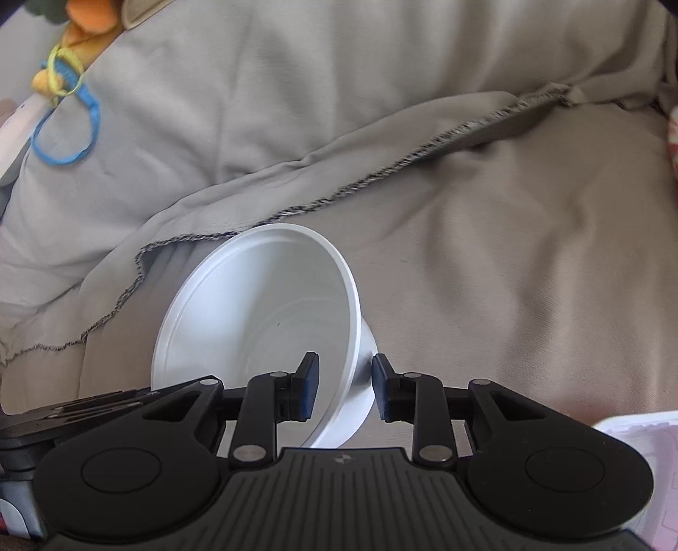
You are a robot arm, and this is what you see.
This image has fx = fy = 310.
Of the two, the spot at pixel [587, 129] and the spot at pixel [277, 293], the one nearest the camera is the spot at pixel [277, 293].
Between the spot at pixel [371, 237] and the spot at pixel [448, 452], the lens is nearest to the spot at pixel [448, 452].
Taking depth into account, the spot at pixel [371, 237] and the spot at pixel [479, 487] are 22.6 cm apart.
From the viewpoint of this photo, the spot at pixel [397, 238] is 24.4 cm away.
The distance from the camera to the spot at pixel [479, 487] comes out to 4.5 cm.
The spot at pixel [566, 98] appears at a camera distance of 24.9 cm.
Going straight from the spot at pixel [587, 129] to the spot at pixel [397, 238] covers 25.3 cm.
